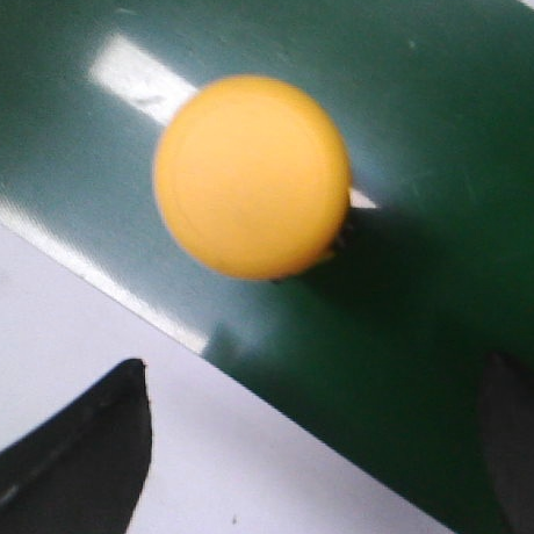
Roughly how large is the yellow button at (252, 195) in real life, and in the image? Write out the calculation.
True size ≈ 3.2 cm
Edges: (252, 77), (252, 279)
Size in pixels = 279 - 77 = 202 px
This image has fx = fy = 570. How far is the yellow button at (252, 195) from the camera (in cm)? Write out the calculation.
Depth = focal length * true size / size in pixels = 570 * 3.2 / 202 = 9.0 cm
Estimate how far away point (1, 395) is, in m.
0.26
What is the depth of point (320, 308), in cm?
18.4
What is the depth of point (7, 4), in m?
0.19
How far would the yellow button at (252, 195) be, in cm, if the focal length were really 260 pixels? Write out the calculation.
Depth = focal length * true size / size in pixels = 260 * 3.2 / 202 = 4.1 cm
